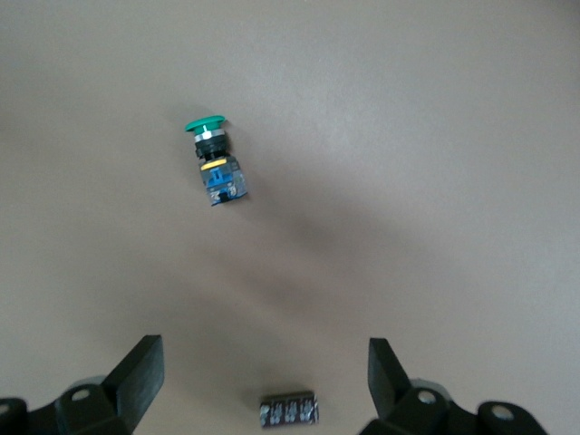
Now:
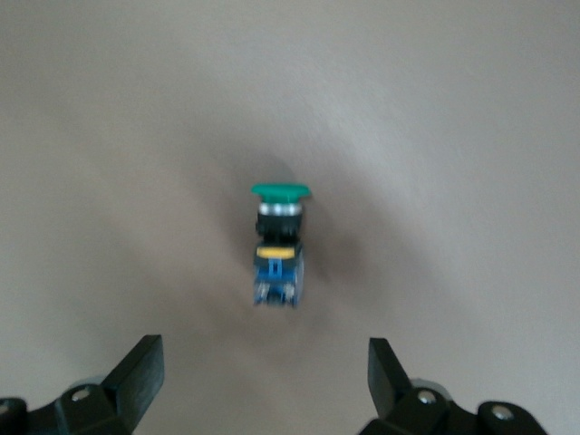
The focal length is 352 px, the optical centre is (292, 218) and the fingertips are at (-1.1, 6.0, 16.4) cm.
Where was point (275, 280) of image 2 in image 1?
[220, 184]
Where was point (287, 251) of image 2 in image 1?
[220, 160]
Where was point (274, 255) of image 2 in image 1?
[212, 165]
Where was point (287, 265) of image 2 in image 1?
[225, 172]
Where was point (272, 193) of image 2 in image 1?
[198, 124]
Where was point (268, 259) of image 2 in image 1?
[210, 170]
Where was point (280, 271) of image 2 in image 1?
[221, 177]
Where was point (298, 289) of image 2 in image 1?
[238, 187]
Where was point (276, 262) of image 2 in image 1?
[216, 171]
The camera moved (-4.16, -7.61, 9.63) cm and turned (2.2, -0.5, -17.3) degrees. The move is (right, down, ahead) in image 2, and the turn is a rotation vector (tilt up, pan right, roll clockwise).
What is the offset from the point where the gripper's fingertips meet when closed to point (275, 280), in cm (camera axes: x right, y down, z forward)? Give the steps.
Same point in image 1: (220, 184)
Lens distortion: small
Corrected for the turn = (220, 184) rotated by (-2.2, 0.5, 17.3) degrees = (235, 178)
Shift in y = 178 - 280 = -102 px
Pixels from centre = 178 - 218 = -40 px
Depth = (focal length · move down - pixels from centre · move ahead) / shift = (352 · (-7.61) - (-40) · 9.63) / (-102) = (-2678.72 - (-385.2)) / (-102) = -2293.52 / (-102) = 22.5 cm
Right of the camera = (x - centre x) · depth / focal length = (275 - 292) · 22.5 / 352 = -1.1 cm
Down from the camera = (y - centre y) · depth / focal length = (280 - 218) · 22.5 / 352 = 4.0 cm
From the fingertips = (right, down, depth) - fingertips = (-1.1, 4.0, 22.5) - (-1.1, 6.0, 16.4) = (0.0, -2.0, 6.1) cm
Between the fingers? no
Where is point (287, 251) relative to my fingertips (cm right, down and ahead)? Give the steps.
Same point in image 1: (220, 160)
Lens distortion: small
Corrected for the turn = (220, 160) rotated by (-2.2, 0.5, 17.3) degrees = (242, 156)
Shift in y = 156 - 251 = -95 px
Pixels from centre = 156 - 218 = -62 px
Depth = (focal length · move down - pixels from centre · move ahead) / shift = (352 · (-7.61) - (-62) · 9.63) / (-95) = (-2678.72 - (-597.06)) / (-95) = -2081.66 / (-95) = 21.9 cm
Right of the camera = (x - centre x) · depth / focal length = (287 - 292) · 21.9 / 352 = -0.3 cm
Down from the camera = (y - centre y) · depth / focal length = (251 - 218) · 21.9 / 352 = 2.1 cm
From the fingertips = (right, down, depth) - fingertips = (-0.3, 2.1, 21.9) - (-1.1, 6.0, 16.4) = (0.8, -3.9, 5.5) cm
Between the fingers? no
